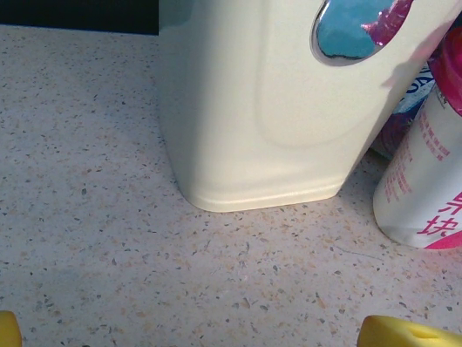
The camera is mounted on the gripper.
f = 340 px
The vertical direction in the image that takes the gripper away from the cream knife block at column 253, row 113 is down.
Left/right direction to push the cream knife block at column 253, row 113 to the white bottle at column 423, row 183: right.
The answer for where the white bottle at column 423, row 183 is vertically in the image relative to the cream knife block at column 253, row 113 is down.
